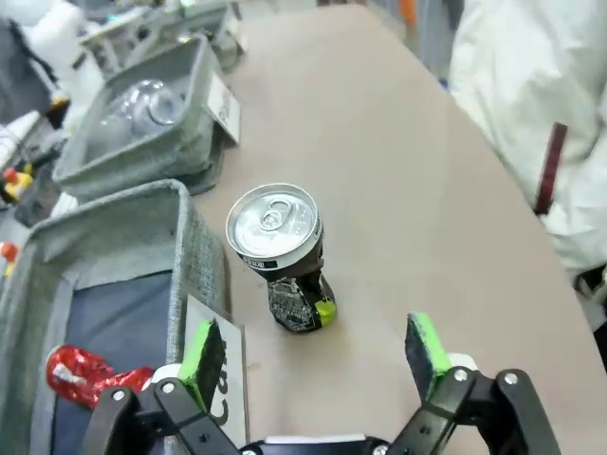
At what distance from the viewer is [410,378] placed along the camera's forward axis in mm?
243

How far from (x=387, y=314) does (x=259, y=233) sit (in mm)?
146

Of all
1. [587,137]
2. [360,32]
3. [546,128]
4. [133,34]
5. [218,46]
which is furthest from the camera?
[133,34]

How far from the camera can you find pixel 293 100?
525 mm

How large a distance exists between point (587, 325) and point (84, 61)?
1109 mm

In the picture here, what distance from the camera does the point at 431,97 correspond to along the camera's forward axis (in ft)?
1.592

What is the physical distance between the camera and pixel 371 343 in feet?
0.879

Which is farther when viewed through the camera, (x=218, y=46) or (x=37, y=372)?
(x=218, y=46)

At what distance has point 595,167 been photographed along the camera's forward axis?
28.2 cm

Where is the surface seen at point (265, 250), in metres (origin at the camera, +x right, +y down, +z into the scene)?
(-0.022, 0.009, 0.188)

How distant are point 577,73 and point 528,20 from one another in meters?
0.090

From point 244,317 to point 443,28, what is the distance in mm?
2115

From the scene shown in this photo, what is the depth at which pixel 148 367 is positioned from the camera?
0.888ft

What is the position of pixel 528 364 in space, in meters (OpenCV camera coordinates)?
(0.185, 0.107, 0.228)

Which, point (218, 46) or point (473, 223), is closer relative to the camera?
point (473, 223)

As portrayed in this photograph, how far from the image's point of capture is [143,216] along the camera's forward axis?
323 mm

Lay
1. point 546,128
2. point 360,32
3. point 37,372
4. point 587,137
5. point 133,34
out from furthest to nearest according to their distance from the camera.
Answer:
point 133,34, point 360,32, point 546,128, point 587,137, point 37,372

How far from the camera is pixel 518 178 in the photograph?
1.228 ft

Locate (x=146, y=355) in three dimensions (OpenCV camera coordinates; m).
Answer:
(-0.144, 0.111, 0.278)

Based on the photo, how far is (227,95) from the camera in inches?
19.71

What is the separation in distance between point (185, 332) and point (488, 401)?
0.185 m

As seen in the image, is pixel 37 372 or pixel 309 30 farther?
pixel 309 30

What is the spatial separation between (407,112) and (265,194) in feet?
1.127
